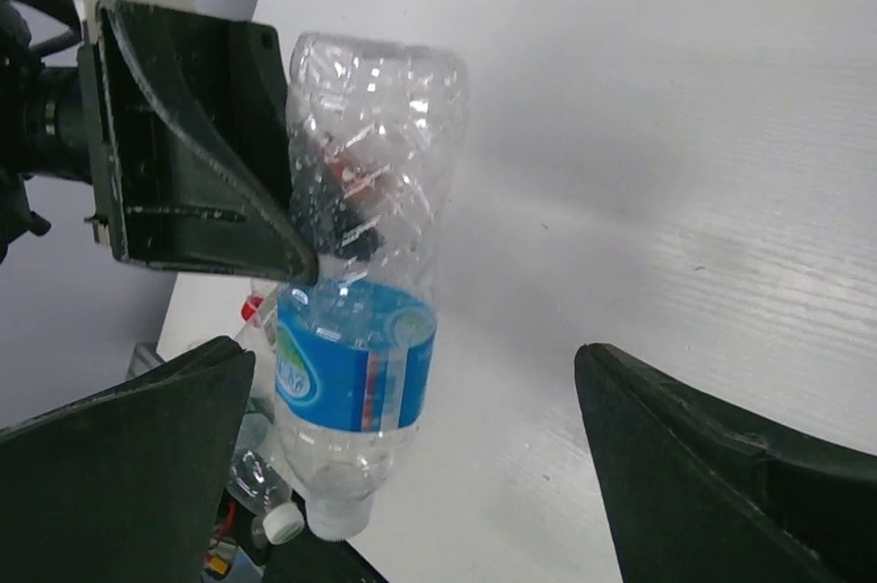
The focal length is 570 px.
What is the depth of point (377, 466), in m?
0.227
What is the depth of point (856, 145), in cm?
28.8
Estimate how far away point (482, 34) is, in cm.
46.2
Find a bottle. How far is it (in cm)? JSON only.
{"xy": [377, 106], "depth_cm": 18.6}
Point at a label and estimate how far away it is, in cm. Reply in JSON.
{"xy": [349, 387], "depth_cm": 20.8}
